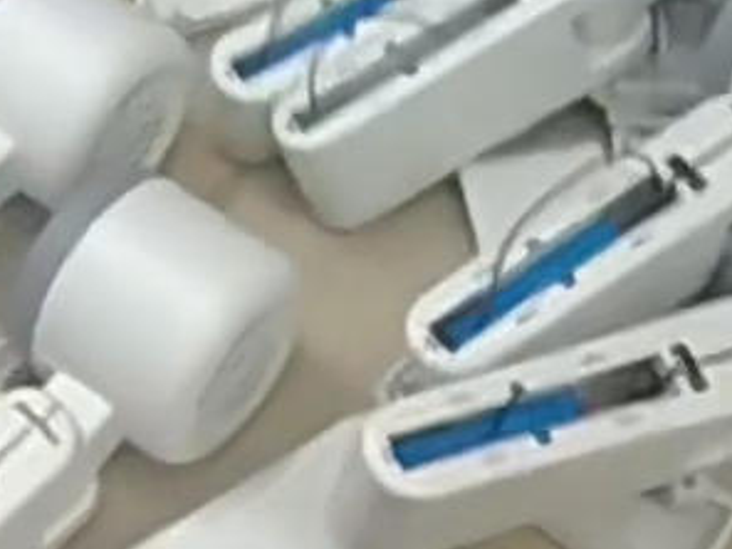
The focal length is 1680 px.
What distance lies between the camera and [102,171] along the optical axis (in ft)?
1.436

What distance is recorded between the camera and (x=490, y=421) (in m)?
0.378

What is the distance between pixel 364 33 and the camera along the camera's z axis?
1.480 feet

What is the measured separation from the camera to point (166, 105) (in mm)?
458

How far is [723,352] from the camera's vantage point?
1.273 ft

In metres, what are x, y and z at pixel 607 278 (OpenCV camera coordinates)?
(0.054, 0.000, 0.399)

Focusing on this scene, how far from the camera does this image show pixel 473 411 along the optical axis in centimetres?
37.0

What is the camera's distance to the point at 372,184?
45.3 cm

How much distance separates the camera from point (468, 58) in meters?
0.440

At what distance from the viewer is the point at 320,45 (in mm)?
449

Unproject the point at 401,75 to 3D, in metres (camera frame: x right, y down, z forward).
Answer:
(0.009, -0.051, 0.439)

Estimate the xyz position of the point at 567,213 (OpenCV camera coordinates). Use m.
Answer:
(0.046, -0.014, 0.403)
